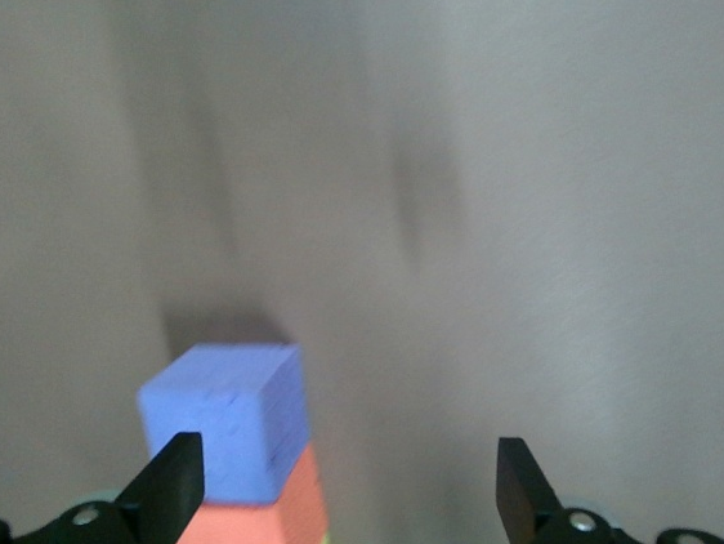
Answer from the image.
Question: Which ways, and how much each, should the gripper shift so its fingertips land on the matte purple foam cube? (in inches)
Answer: Left by 2.2 inches / up by 0.1 inches / forward by 2.5 inches.

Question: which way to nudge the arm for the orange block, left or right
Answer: Left.

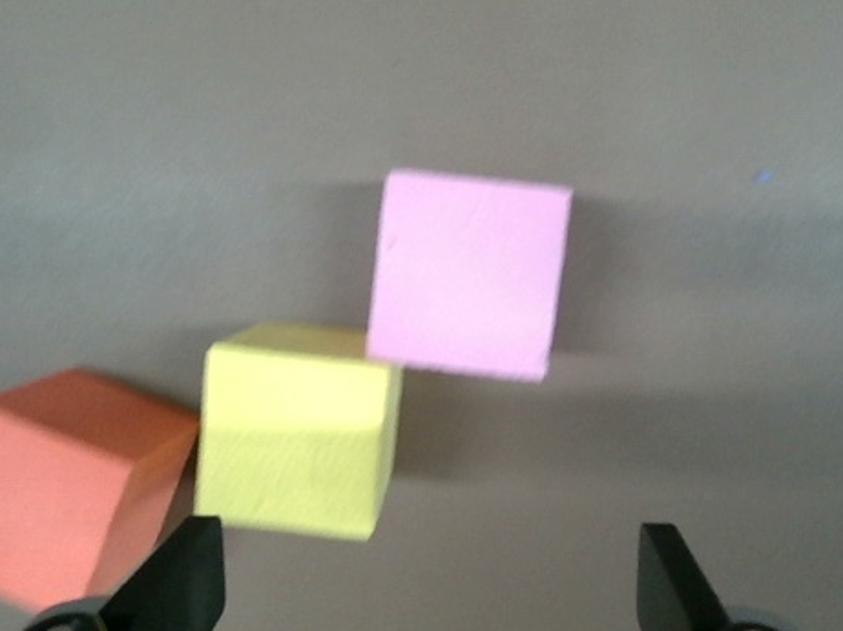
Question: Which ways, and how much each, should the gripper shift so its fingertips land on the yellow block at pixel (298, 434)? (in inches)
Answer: Left by 1.9 inches / up by 0.4 inches / forward by 2.8 inches.

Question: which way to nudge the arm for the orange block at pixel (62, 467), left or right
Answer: Left.

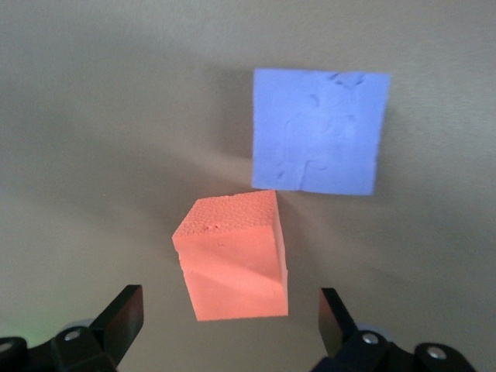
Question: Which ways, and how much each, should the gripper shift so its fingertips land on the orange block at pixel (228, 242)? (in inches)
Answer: Left by 0.1 inches / up by 1.2 inches / forward by 0.3 inches.

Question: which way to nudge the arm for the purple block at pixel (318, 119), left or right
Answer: Right.

